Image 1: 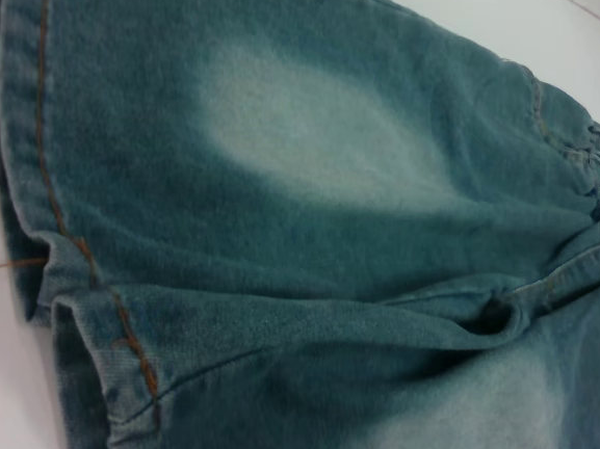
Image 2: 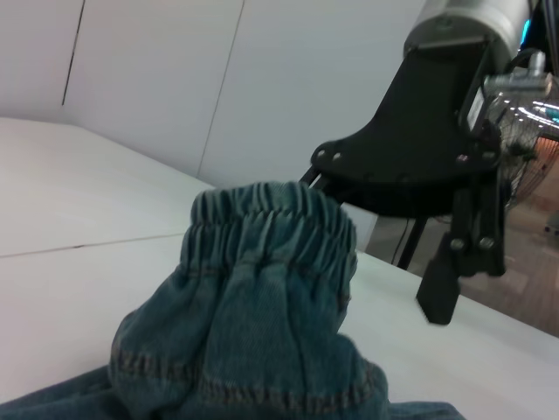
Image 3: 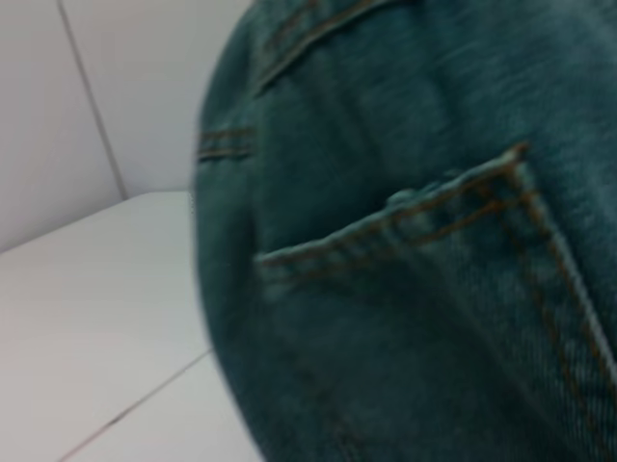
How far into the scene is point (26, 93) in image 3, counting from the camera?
Somewhere near 951 mm.
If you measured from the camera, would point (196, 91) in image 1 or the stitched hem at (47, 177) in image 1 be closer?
The nearer one is the stitched hem at (47, 177) in image 1.
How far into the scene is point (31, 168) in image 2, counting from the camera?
The depth is 812 mm.
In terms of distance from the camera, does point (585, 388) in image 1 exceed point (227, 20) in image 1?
yes
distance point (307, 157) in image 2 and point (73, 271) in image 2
I'd say 576 mm.
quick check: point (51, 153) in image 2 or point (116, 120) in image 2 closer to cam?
Point (51, 153) in image 2 is the nearer one.
